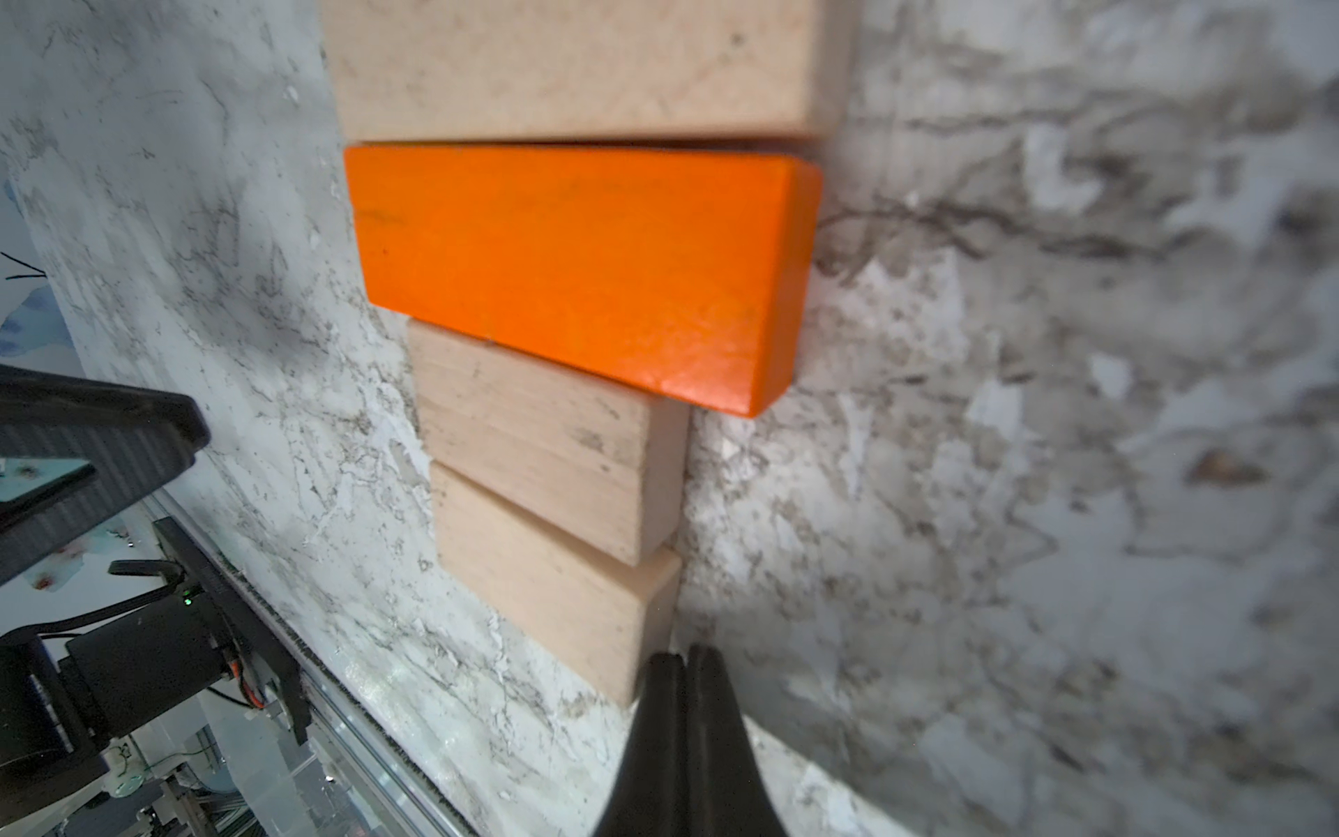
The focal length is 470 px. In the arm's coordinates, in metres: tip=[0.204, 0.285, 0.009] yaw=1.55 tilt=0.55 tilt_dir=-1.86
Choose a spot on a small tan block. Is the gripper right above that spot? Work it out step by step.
Small tan block: pixel (593, 605)
Where the gripper would land: (688, 666)
Offset right in the picture: about -0.011 m
Offset up in the picture: about 0.021 m
Picture right, in the arm's axes = (cos(yaw), sin(yaw)) = (cos(1.55), sin(1.55)) = (0.021, 1.000)
Picture up, in the arm's axes = (-sin(yaw), cos(yaw)) = (-1.000, 0.021)
Move = offset right * picture right + offset up * picture up = -0.011 * (0.021, 1.000) + 0.021 * (-1.000, 0.021) = (-0.021, -0.011) m
Goal = tip + move = (0.204, 0.285) + (-0.021, -0.011) = (0.183, 0.274) m
Length of the move = sqrt((-0.021)^2 + (-0.011)^2) = 0.024 m
Lined up (within 0.02 m)? 0.024 >= 0.02, so no
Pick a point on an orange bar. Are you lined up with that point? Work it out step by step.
Orange bar: pixel (625, 263)
Where the gripper would land: (688, 666)
Offset right in the picture: about -0.002 m
Offset up in the picture: about 0.076 m
Picture right, in the arm's axes = (cos(yaw), sin(yaw)) = (cos(1.55), sin(1.55)) = (0.021, 1.000)
Picture up, in the arm's axes = (-sin(yaw), cos(yaw)) = (-1.000, 0.021)
Move = offset right * picture right + offset up * picture up = -0.002 * (0.021, 1.000) + 0.076 * (-1.000, 0.021) = (-0.076, 0.000) m
Goal = tip + move = (0.204, 0.285) + (-0.076, 0.000) = (0.128, 0.285) m
Length of the move = sqrt((-0.076)^2 + 0.000^2) = 0.076 m
Lined up (within 0.02 m)? 0.076 >= 0.02, so no
